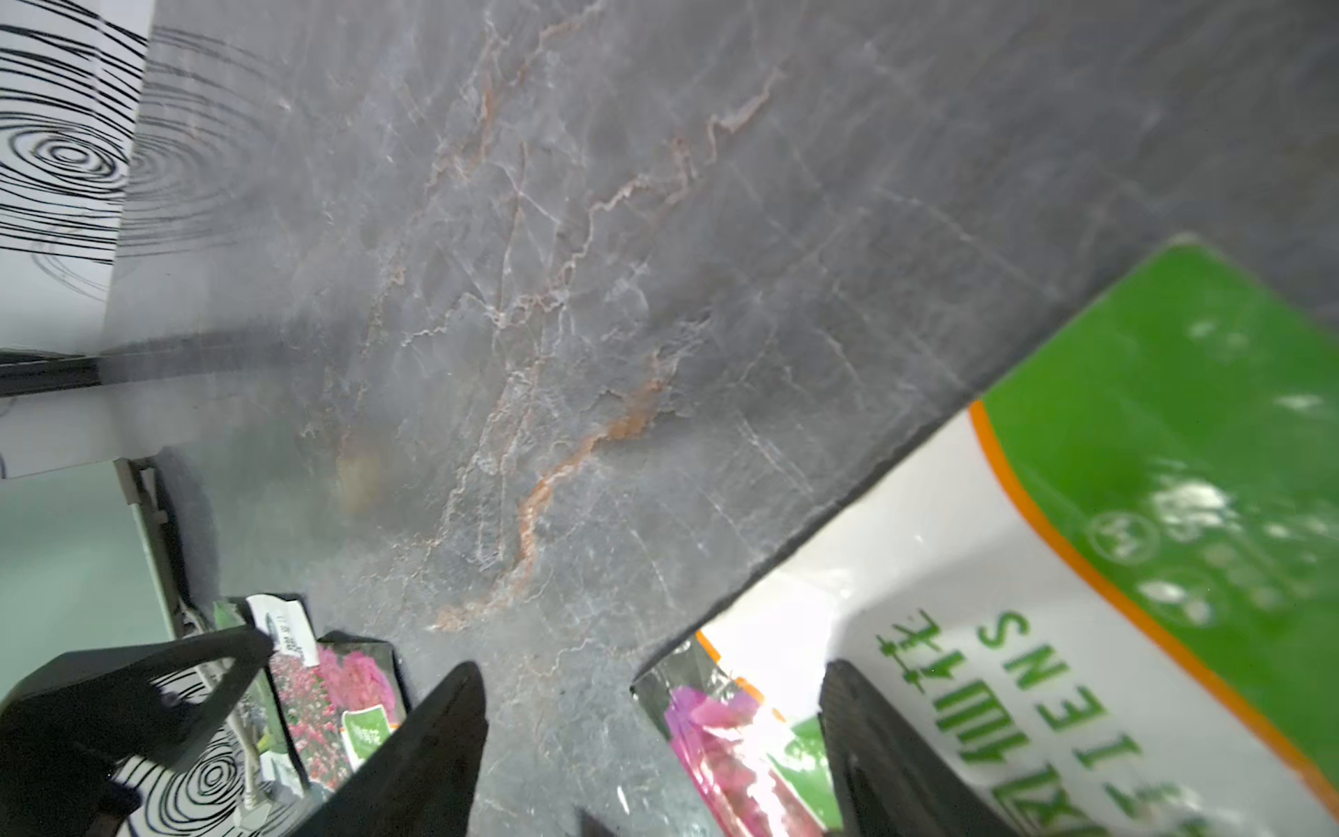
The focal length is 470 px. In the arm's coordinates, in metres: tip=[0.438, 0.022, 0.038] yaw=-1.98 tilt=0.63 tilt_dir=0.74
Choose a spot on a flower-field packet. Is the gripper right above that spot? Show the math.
Flower-field packet: at (341, 702)
Going straight down, the gripper lands at: (714, 618)
Offset right in the picture ≈ -0.243 m
Offset up in the picture ≈ -0.149 m
Picture right, in the arm's axes = (cos(yaw), sin(yaw)) = (cos(-1.98), sin(-1.98)) = (-0.398, -0.917)
Picture up, in the arm's axes = (-sin(yaw), cos(yaw)) = (0.917, -0.398)
Move = offset right × picture right + offset up × picture up = -0.243 × (-0.398, -0.917) + (-0.149) × (0.917, -0.398) = (-0.040, 0.282) m
New position = tip + move = (0.438, 0.022) + (-0.040, 0.282) = (0.398, 0.304) m
Distance to move = √((-0.040)² + 0.282²) = 0.285 m
Lined up (within 0.02 m)? 0.285 ≥ 0.02, so no
